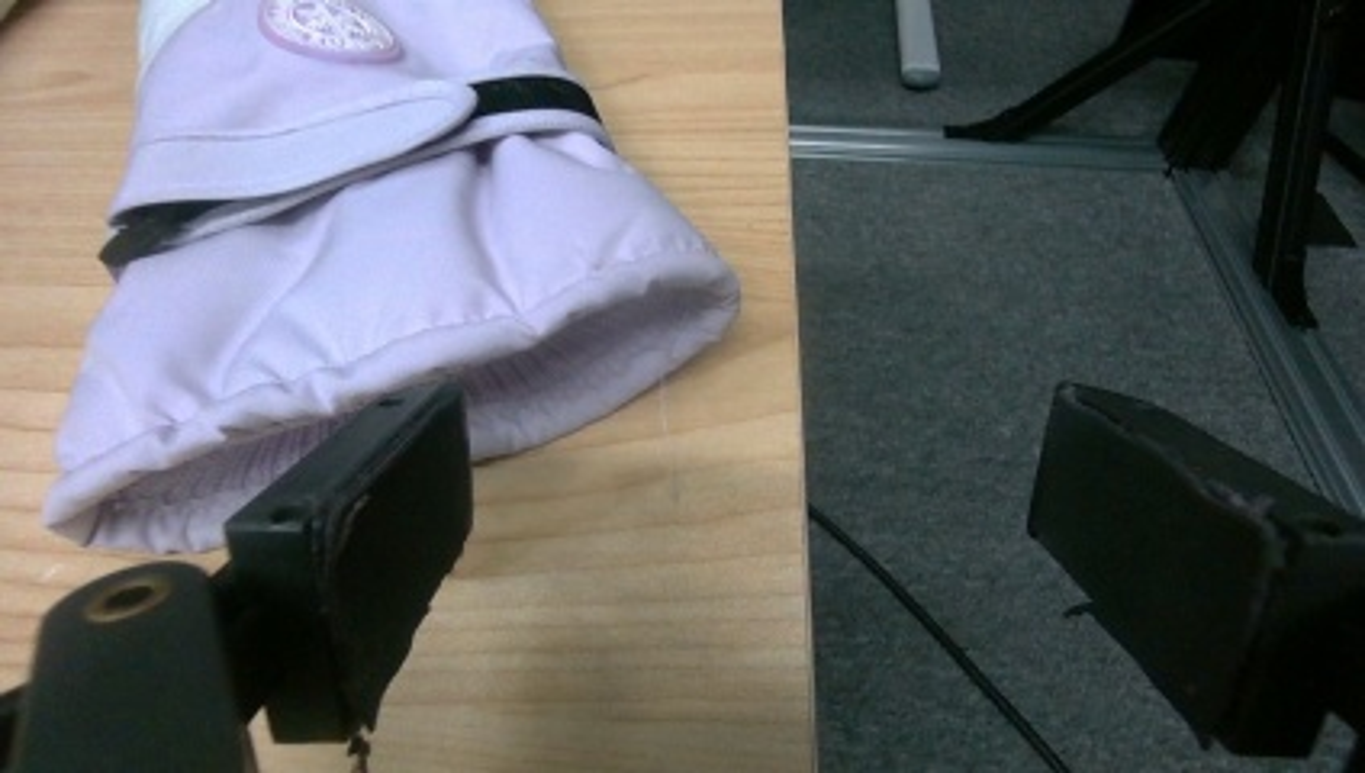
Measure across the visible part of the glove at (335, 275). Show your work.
True size: about 10.9 cm
Edge pixels: (117, 275), (732, 275)
Apparent size = 732 - 117 = 615 px
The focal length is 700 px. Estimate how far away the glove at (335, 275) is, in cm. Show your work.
Distance = focal length * true size / apparent size = 700 * 10.9 / 615 = 12.4 cm
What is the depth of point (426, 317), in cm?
10.3
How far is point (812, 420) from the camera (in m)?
0.862
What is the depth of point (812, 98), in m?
1.292
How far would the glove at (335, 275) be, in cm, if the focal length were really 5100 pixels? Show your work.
Distance = focal length * true size / apparent size = 5100 * 10.9 / 615 = 90.4 cm
